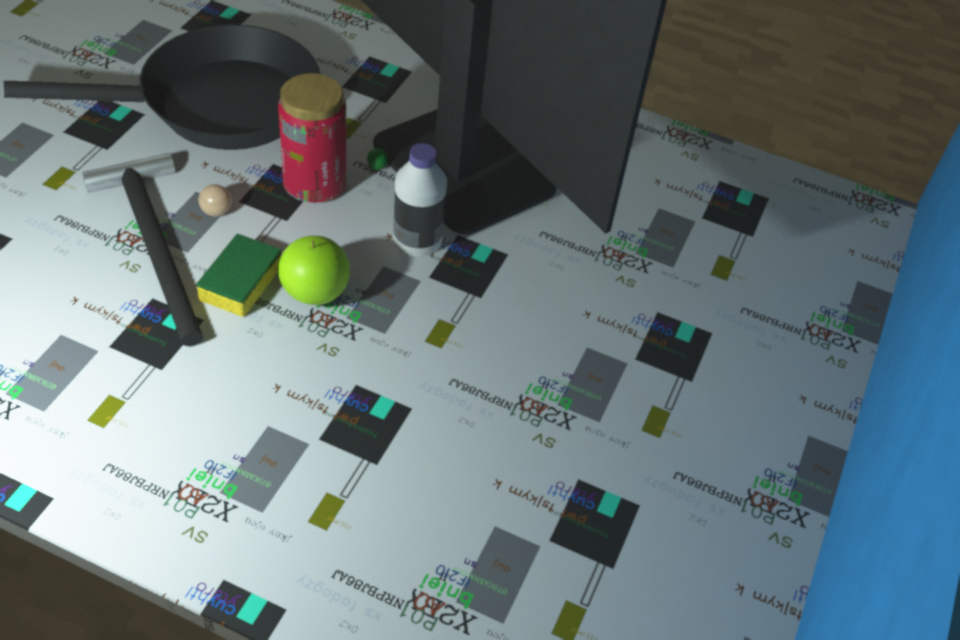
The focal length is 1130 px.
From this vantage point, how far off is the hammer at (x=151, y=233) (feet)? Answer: About 4.5 feet
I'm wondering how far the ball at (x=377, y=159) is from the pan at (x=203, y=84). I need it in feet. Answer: About 1.0 feet
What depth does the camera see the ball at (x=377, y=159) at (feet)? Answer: About 4.9 feet
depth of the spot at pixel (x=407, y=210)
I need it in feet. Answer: About 4.4 feet
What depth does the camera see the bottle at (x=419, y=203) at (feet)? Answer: About 4.4 feet
